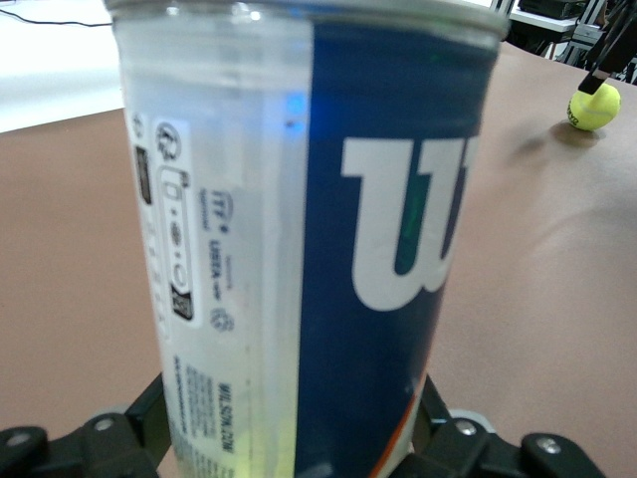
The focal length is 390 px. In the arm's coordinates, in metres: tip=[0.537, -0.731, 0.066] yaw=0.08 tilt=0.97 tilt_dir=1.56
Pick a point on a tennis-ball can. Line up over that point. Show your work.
Tennis-ball can: pixel (304, 131)
Going straight down, the gripper lands at: (289, 453)
Error right in the picture: about -0.006 m (as if seen from straight overhead; perspective puts the point's pixel right of the landing spot)
Error up in the picture: about -0.027 m (as if seen from straight overhead; perspective puts the point's pixel above the landing spot)
Picture right, in the arm's axes = (cos(yaw), sin(yaw)) = (cos(0.08), sin(0.08)) = (0.997, 0.080)
Picture up, in the arm's axes = (-sin(yaw), cos(yaw)) = (-0.080, 0.997)
Move = error right * picture right + error up * picture up = -0.006 * (0.997, 0.080) + (-0.027) * (-0.080, 0.997) = (-0.004, -0.027) m
New position = tip + move = (0.537, -0.731) + (-0.004, -0.027) = (0.533, -0.758) m
Length of the move = sqrt((-0.004)^2 + (-0.027)^2) = 0.027 m
Lined up to begin with (within 0.02 m)? 0.027 >= 0.02, so no
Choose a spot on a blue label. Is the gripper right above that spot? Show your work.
Blue label: pixel (399, 95)
Going straight down, the gripper lands at: (289, 453)
Error right in the picture: about 0.009 m
Error up in the picture: about -0.023 m (as if seen from straight overhead; perspective puts the point's pixel above the landing spot)
Picture right, in the arm's axes = (cos(yaw), sin(yaw)) = (cos(0.08), sin(0.08)) = (0.997, 0.080)
Picture up, in the arm's axes = (-sin(yaw), cos(yaw)) = (-0.080, 0.997)
Move = error right * picture right + error up * picture up = 0.009 * (0.997, 0.080) + (-0.023) * (-0.080, 0.997) = (0.011, -0.022) m
New position = tip + move = (0.537, -0.731) + (0.011, -0.022) = (0.548, -0.753) m
Length of the move = sqrt(0.011^2 + (-0.022)^2) = 0.025 m
Lined up (within 0.02 m)? 0.025 >= 0.02, so no
